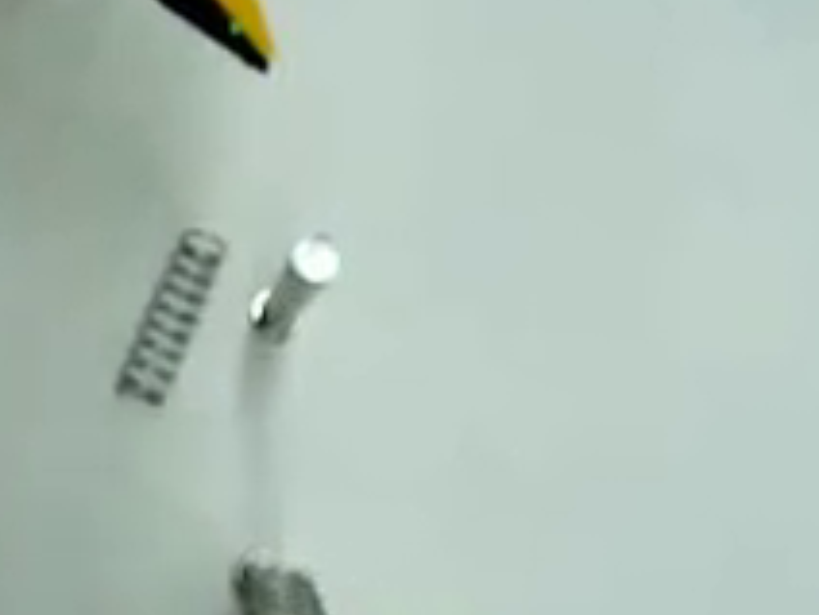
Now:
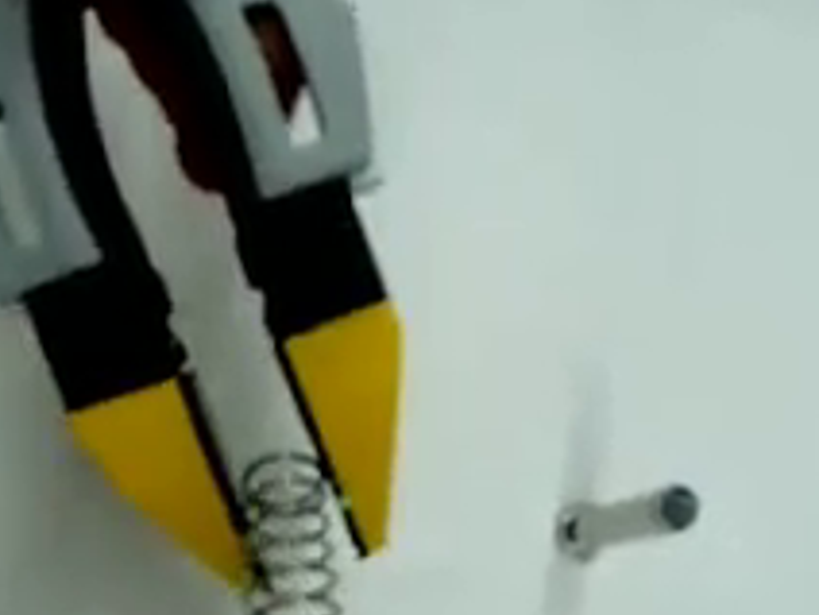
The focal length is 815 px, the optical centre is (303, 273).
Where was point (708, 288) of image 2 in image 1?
[416, 104]
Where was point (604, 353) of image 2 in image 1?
[304, 161]
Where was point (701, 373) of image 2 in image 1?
[405, 179]
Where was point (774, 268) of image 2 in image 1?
[490, 88]
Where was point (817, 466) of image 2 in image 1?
[537, 268]
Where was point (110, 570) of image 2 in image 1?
out of view
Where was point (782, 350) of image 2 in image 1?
[496, 160]
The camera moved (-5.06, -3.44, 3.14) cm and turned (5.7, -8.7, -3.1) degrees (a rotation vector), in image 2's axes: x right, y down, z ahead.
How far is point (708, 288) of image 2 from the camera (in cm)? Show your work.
Match in image 1: (416, 104)
Lens distortion: too large to triangulate
Depth by eye: about 25.2 cm
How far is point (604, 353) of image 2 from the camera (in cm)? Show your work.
Match in image 1: (304, 161)
Lens distortion: too large to triangulate
Depth by eye: about 24.0 cm
